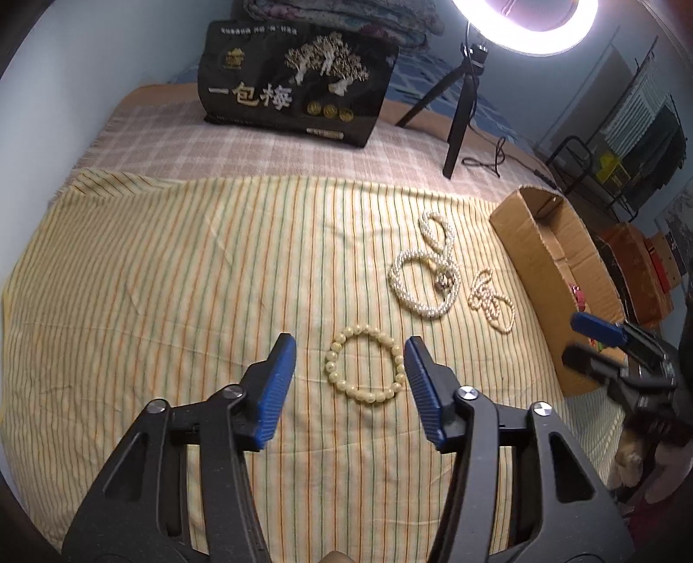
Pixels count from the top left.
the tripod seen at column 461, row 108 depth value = 11.5 in.
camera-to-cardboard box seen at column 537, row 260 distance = 9.4 in.
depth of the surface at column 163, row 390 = 5.4 in.
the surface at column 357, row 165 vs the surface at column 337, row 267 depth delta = 3.0 in.
